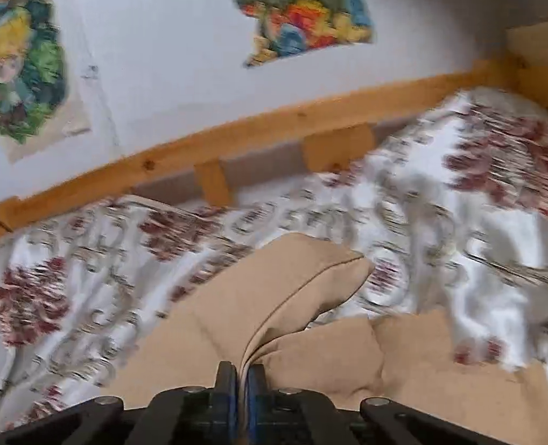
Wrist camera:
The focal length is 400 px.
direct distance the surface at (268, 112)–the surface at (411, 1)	33.4 centimetres
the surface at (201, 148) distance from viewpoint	68.8 centimetres
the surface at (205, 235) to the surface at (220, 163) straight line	14.5 centimetres
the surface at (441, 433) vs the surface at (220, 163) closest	the surface at (441, 433)
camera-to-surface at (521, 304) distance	26.5 centimetres
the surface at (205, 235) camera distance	63.2 centimetres
